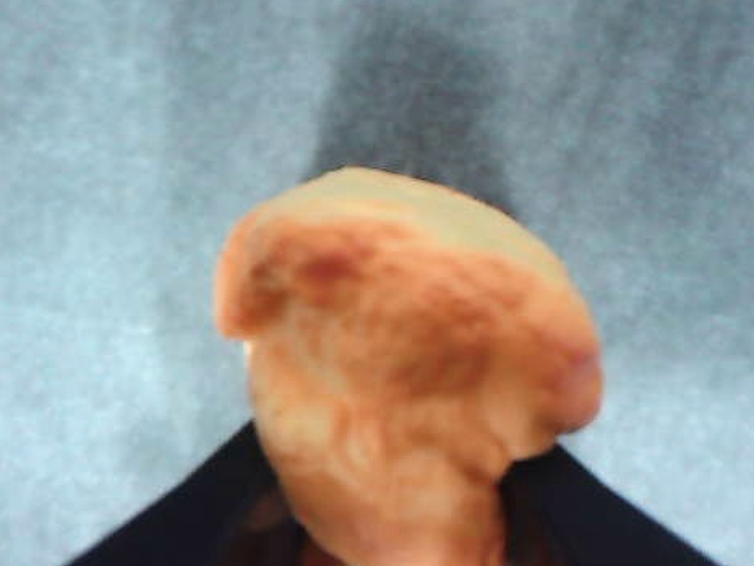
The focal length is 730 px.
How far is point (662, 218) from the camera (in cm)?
11.9
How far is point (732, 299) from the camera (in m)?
0.122
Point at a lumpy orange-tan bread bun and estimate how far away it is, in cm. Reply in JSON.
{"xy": [417, 334], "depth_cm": 8.1}
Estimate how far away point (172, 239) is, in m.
0.132
